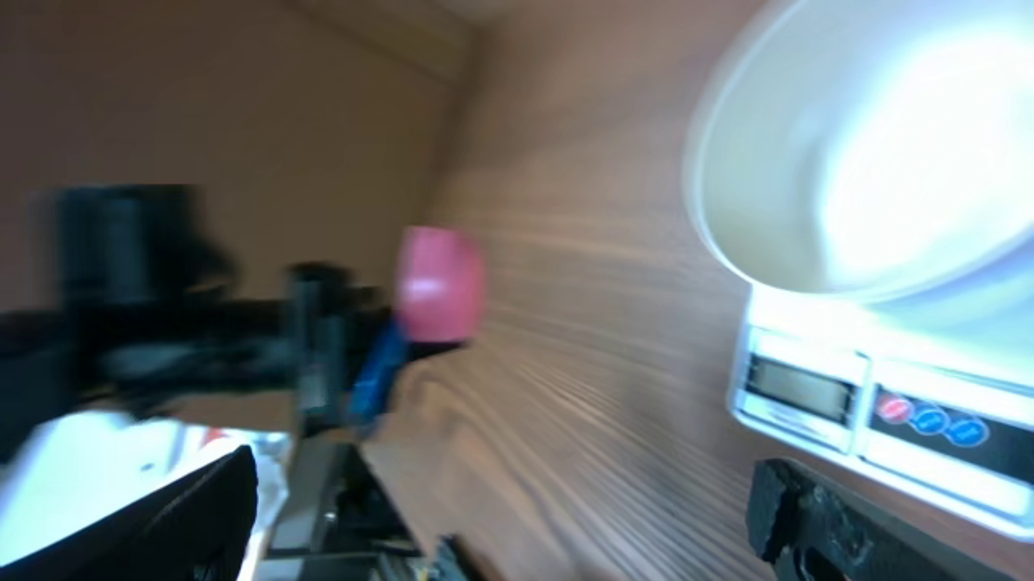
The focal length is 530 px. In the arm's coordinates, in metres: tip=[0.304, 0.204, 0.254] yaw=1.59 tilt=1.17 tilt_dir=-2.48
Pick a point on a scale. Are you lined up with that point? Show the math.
Scale: at (889, 389)
Where the gripper would land, going straight down: (976, 503)
Error right in the image ≈ -0.020 m
Error up in the image ≈ 0.053 m
Image right, in the arm's axes = (cos(yaw), sin(yaw)) = (cos(1.59), sin(1.59)) = (-0.019, 1.000)
Image up, in the arm's axes = (-sin(yaw), cos(yaw)) = (-1.000, -0.019)
Move = error right × image right + error up × image up = -0.020 × (-0.019, 1.000) + 0.053 × (-1.000, -0.019) = (-0.053, -0.021) m
Target = tip + move = (0.304, 0.204) + (-0.053, -0.021) = (0.251, 0.183) m
Distance to move = √((-0.053)² + (-0.021)²) = 0.057 m
Lined up (within 0.02 m)? 0.057 ≥ 0.02, so no
